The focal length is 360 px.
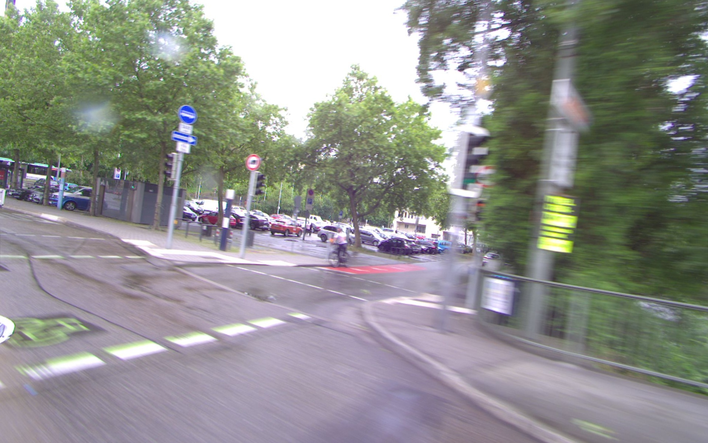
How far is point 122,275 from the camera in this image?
760 centimetres

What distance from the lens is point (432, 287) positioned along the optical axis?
1526 centimetres

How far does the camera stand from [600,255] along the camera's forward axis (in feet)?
23.1

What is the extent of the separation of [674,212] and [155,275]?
33.0ft

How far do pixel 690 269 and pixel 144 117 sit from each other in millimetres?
19014

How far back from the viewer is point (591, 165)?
20.2 ft

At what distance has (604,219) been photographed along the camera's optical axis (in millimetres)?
6588

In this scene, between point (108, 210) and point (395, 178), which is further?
point (395, 178)

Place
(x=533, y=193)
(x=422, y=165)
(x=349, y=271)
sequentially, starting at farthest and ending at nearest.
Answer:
(x=422, y=165) > (x=349, y=271) > (x=533, y=193)

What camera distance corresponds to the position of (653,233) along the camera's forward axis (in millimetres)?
7752

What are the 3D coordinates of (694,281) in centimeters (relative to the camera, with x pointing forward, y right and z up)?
(652, 608, -85)

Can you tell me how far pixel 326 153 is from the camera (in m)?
34.5

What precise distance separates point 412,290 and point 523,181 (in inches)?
247

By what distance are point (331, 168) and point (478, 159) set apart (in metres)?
22.1

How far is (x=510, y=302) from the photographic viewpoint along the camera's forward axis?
17.5 ft

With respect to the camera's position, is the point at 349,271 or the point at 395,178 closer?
the point at 349,271

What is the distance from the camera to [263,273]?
36.0 feet

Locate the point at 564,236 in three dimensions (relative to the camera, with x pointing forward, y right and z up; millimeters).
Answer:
(5778, 3315, -74)

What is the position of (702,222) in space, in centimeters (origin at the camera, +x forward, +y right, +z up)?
(695, 662, 16)

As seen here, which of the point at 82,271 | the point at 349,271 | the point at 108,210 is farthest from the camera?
the point at 108,210

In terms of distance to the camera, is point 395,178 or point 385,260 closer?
point 385,260

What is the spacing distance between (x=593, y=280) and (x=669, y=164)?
10.4 ft

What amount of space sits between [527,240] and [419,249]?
34773 millimetres
